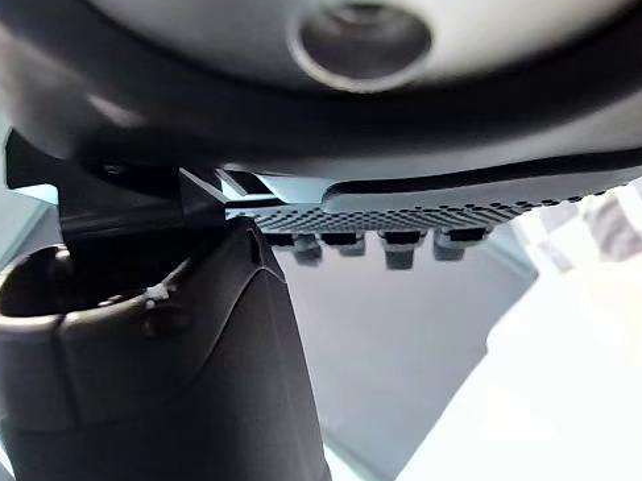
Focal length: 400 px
dist the surface at x=153, y=435 to the surface at x=311, y=473? -> 1.7 inches
Could you estimate how far the surface at x=153, y=435 is from the camera? -> 2.0 inches
What is the Euclidean distance between the surface at x=326, y=206 and the surface at x=318, y=476? -> 2.3 inches
Depth estimate for the surface at x=326, y=206, please. -> 3.2 inches
the depth at the surface at x=595, y=459? -> 12.8 inches
